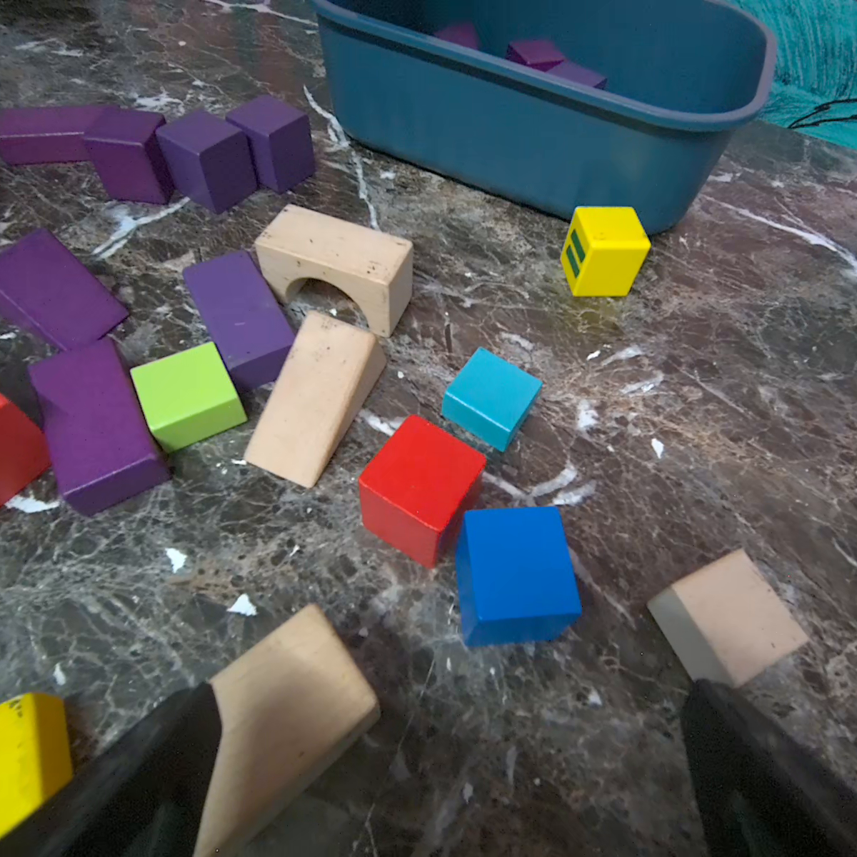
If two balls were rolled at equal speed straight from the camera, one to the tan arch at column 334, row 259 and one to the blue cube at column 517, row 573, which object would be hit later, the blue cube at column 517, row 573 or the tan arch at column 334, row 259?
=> the tan arch
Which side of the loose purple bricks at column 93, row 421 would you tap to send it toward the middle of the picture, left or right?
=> left
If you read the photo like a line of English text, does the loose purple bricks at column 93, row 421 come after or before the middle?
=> before
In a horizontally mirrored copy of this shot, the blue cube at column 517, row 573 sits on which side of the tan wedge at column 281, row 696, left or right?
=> left
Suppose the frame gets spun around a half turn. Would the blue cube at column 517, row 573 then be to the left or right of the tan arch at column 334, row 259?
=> left
